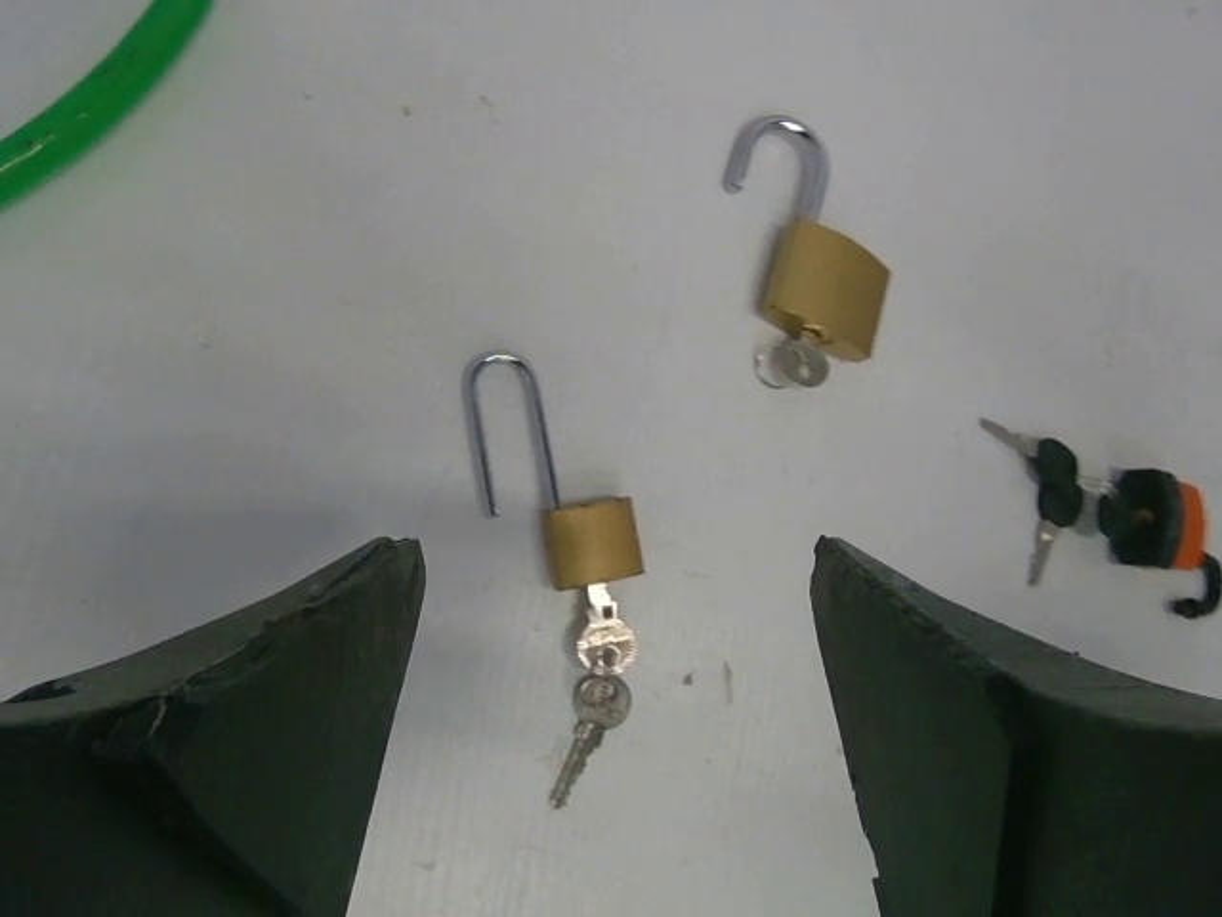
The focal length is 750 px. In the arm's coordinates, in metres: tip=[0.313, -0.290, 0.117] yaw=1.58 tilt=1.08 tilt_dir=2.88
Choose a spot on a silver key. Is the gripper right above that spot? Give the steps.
Silver key: pixel (608, 640)
Going straight down, the gripper lands at: (476, 560)
Offset right in the image ≈ 0.043 m
Offset up in the image ≈ -0.025 m
Image right, in the arm's axes = (cos(yaw), sin(yaw)) = (cos(1.58), sin(1.58)) = (-0.009, 1.000)
Image up, in the arm's axes = (-sin(yaw), cos(yaw)) = (-1.000, -0.009)
Move = offset right * image right + offset up * image up = 0.043 * (-0.009, 1.000) + (-0.025) * (-1.000, -0.009) = (0.025, 0.043) m
New position = tip + move = (0.313, -0.290) + (0.025, 0.043) = (0.338, -0.247) m
Length of the move = sqrt(0.025^2 + 0.043^2) = 0.050 m
Lined up (within 0.02 m)? 0.050 >= 0.02, so no
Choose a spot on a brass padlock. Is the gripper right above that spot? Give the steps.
Brass padlock: pixel (825, 295)
Going straight down, the gripper lands at: (476, 560)
Offset right in the image ≈ 0.123 m
Offset up in the image ≈ 0.100 m
Image right, in the arm's axes = (cos(yaw), sin(yaw)) = (cos(1.58), sin(1.58)) = (-0.009, 1.000)
Image up, in the arm's axes = (-sin(yaw), cos(yaw)) = (-1.000, -0.009)
Move = offset right * image right + offset up * image up = 0.123 * (-0.009, 1.000) + 0.100 * (-1.000, -0.009) = (-0.101, 0.122) m
New position = tip + move = (0.313, -0.290) + (-0.101, 0.122) = (0.212, -0.168) m
Length of the move = sqrt((-0.101)^2 + 0.122^2) = 0.158 m
Lined up (within 0.02 m)? 0.158 >= 0.02, so no
